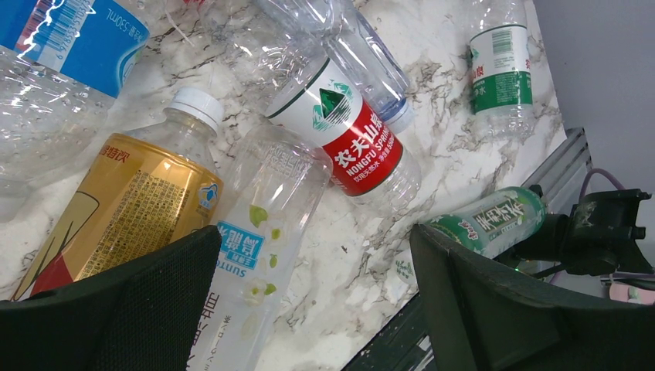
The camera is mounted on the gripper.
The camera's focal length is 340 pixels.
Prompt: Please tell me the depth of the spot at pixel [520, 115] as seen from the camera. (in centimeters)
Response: about 38.6cm

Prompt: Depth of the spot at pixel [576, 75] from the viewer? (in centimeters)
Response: about 58.6cm

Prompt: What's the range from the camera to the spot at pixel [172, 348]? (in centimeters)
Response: about 10.4cm

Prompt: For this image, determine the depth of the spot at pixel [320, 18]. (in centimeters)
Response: about 28.8cm

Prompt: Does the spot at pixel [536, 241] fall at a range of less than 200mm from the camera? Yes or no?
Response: no

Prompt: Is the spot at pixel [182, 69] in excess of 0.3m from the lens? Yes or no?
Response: no

